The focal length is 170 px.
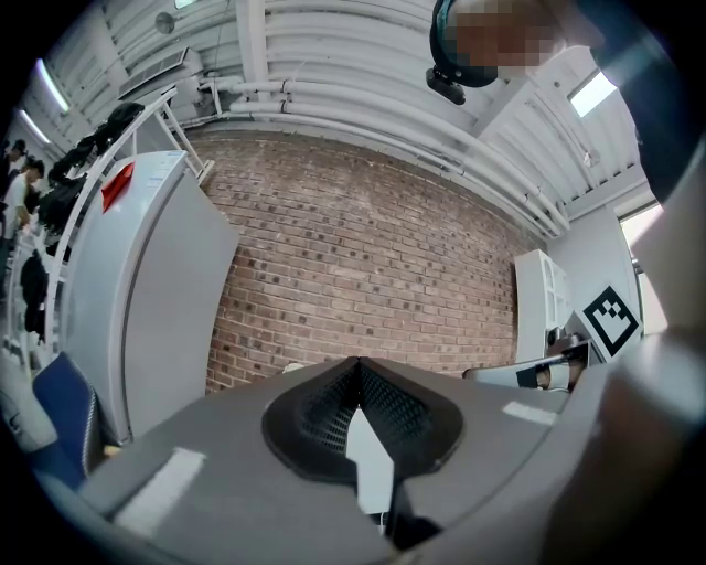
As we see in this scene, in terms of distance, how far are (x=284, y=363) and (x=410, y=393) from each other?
2.767 feet

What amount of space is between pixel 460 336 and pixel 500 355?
0.51 metres

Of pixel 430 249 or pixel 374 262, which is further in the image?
pixel 430 249

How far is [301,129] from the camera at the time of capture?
1.03 meters

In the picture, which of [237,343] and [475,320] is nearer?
[237,343]

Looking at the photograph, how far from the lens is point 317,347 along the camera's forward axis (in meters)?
0.78

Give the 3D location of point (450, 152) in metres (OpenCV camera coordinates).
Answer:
(0.721, -0.955, 0.976)

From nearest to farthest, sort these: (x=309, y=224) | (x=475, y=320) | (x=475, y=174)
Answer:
1. (x=309, y=224)
2. (x=475, y=320)
3. (x=475, y=174)

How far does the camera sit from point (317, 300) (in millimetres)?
825

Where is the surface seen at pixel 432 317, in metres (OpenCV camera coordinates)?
(0.466, 0.226, 0.932)

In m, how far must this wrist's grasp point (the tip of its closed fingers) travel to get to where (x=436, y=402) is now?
0.06

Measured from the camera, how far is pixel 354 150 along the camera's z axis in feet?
3.60

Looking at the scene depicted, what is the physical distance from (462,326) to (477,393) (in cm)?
114.9

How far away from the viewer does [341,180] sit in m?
1.01

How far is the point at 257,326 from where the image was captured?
0.74 meters

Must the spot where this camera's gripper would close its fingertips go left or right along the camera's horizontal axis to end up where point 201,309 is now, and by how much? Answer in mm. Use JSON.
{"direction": "left", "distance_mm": 632}

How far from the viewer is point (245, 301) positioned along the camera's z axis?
751 millimetres

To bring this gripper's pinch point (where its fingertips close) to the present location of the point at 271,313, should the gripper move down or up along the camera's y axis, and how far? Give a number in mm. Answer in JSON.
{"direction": "down", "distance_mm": 117}

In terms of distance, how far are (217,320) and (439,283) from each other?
4.203 feet

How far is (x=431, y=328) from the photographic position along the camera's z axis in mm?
916

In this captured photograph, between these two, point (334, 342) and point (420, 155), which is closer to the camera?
point (334, 342)

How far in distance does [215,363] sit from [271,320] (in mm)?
393

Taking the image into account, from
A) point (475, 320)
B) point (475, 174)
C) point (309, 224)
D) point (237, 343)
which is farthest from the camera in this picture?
point (475, 174)

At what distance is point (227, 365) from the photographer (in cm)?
66.5

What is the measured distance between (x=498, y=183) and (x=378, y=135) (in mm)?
1108

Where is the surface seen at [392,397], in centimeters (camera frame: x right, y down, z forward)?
(1.8, 5.8, 7.1)

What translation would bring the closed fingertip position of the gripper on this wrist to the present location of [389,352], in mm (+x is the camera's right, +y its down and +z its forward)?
(180, 338, 731)
